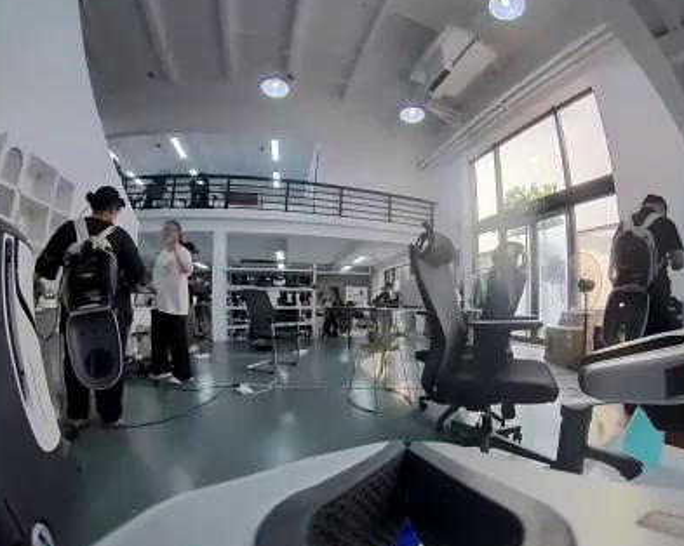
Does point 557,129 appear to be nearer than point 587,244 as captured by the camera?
No

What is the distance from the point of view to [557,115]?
3438mm

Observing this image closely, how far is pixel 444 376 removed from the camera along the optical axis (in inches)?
36.99

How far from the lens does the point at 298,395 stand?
2117 millimetres

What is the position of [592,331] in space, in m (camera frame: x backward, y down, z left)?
(-2.332, 0.644, -3.137)

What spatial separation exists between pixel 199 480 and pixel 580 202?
5.250 meters

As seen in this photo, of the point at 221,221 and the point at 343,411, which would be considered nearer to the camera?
the point at 343,411

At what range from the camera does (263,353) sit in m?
4.031

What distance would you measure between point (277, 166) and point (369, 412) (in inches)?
273.33

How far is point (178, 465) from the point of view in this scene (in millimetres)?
1040

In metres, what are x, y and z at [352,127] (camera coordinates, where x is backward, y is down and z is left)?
(-6.422, -3.666, -0.153)

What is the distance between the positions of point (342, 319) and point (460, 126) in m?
5.300

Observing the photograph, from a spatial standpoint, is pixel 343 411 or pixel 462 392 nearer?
pixel 462 392

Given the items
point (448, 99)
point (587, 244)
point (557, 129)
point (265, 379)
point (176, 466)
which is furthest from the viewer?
point (448, 99)

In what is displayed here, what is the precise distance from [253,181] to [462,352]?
261.67 inches

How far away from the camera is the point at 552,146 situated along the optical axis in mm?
3623

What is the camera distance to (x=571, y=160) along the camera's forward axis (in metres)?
3.255

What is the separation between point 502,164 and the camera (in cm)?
493.5

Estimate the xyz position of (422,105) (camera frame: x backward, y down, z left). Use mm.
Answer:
(-5366, -3840, -1615)

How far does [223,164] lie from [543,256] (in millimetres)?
7790

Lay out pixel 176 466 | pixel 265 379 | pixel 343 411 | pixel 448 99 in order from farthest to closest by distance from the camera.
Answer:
1. pixel 448 99
2. pixel 265 379
3. pixel 343 411
4. pixel 176 466

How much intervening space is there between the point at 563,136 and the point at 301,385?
5.507 m

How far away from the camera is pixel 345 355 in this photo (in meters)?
3.792
